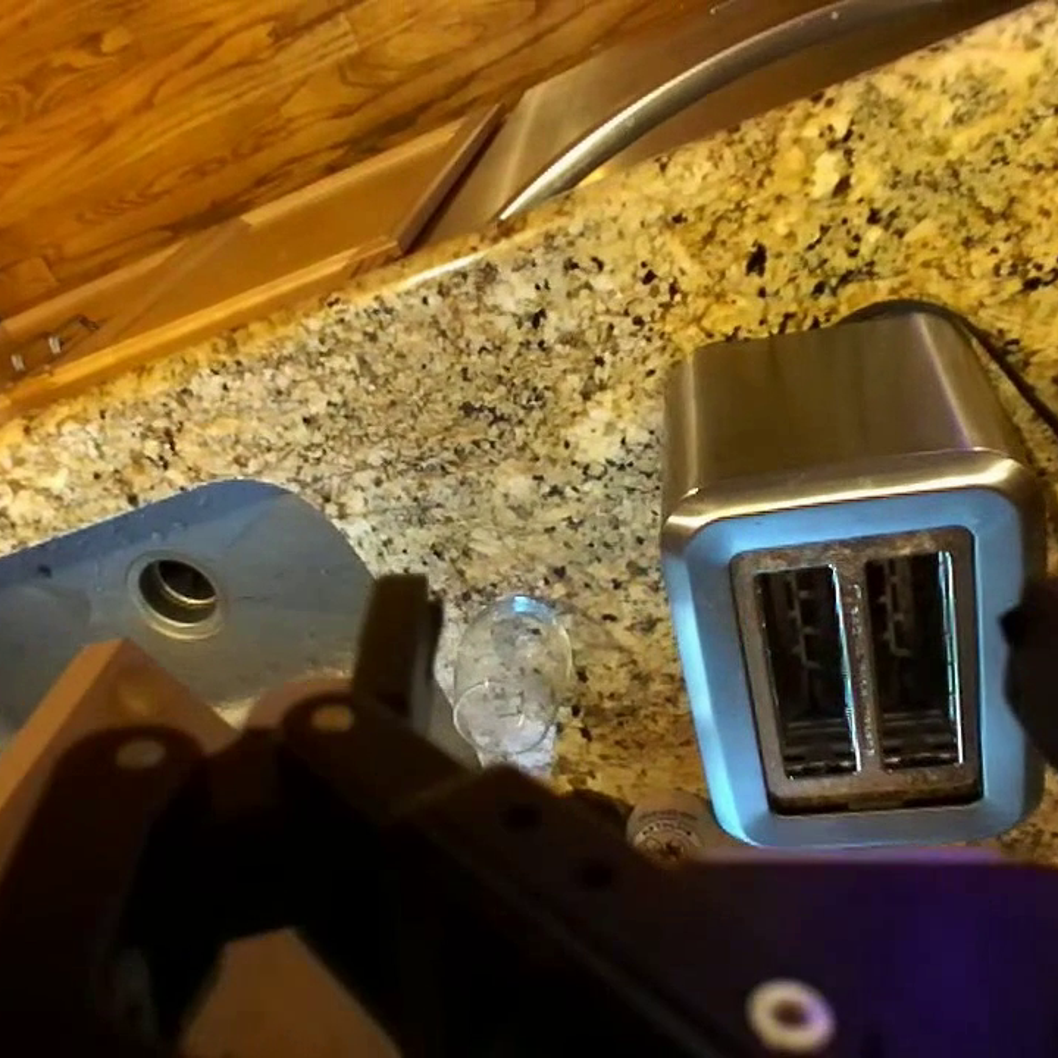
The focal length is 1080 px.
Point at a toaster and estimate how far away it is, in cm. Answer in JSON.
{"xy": [854, 541], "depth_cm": 53.4}
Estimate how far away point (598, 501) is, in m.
0.777
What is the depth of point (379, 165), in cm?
150.0
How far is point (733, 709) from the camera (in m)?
0.599
